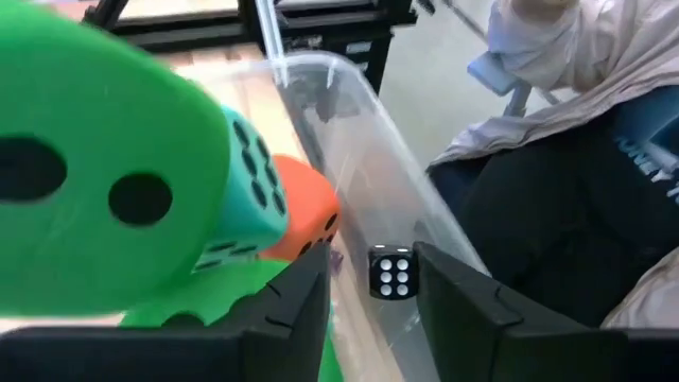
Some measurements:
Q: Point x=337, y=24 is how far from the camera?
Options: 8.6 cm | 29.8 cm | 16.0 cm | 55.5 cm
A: 55.5 cm
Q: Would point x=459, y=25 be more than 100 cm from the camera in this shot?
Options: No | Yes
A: Yes
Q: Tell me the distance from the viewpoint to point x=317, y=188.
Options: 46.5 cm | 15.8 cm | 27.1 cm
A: 27.1 cm
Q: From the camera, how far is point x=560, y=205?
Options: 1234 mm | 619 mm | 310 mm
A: 619 mm
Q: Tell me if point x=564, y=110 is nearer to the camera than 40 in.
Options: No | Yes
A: Yes
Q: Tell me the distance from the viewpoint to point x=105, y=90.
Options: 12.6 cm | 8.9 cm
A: 8.9 cm
